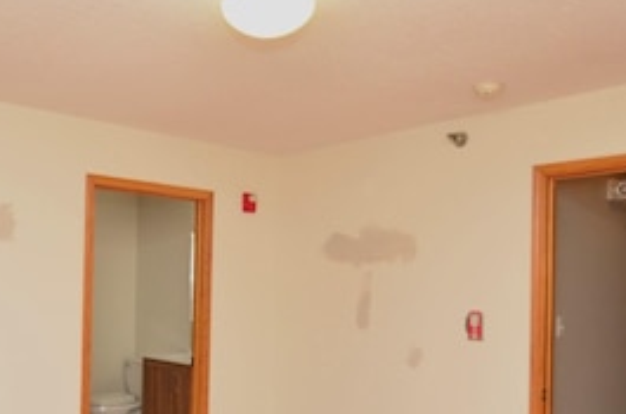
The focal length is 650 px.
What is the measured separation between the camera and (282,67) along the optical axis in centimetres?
306

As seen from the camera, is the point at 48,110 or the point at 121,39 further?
the point at 48,110

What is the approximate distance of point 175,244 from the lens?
221 inches

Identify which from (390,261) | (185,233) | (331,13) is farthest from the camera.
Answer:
(185,233)

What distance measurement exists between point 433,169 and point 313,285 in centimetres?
119

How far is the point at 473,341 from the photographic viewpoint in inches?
153

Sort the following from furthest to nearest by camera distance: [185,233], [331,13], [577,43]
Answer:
[185,233]
[577,43]
[331,13]

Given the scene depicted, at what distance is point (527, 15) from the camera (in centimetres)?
262

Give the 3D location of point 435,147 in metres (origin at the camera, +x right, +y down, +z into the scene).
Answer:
(0.69, -0.33, 4.17)

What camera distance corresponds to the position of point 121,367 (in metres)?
5.81

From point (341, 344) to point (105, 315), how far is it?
2.43 meters

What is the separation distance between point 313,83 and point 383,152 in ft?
3.98

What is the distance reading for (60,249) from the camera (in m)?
3.64

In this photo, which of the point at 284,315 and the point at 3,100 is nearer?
the point at 3,100

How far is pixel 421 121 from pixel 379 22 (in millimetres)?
1607

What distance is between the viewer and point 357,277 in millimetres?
4443

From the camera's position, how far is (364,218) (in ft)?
14.6

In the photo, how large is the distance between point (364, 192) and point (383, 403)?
4.50 ft

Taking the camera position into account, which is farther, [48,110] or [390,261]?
[390,261]

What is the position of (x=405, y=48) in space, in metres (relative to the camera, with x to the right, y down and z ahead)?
(0.35, -0.64, 2.89)

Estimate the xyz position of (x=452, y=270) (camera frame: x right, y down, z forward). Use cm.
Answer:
(77, 39, 401)

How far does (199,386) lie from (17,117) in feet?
7.14

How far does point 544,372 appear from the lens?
3.65 m
